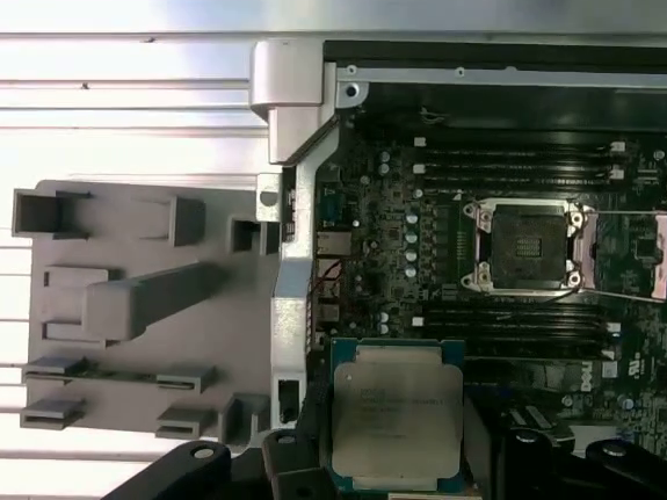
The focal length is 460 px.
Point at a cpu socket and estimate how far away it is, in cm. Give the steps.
Location: (531, 250)
Opposite edges: (472, 245), (589, 248)
Span in pixels = √((589 - 472)² + (248 - 245)²) = 117 px
True span ≈ 8.8 cm
Distance from the camera = focal length × true span / span in pixels = 460 × 8.8 / 117 = 34.6 cm
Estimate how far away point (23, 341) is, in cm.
39.3
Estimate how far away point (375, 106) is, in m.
0.297
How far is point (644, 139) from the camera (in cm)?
35.5
